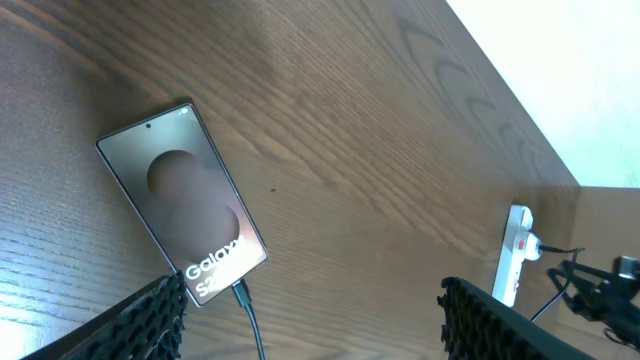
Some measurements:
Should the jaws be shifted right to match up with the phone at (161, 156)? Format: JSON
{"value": false}
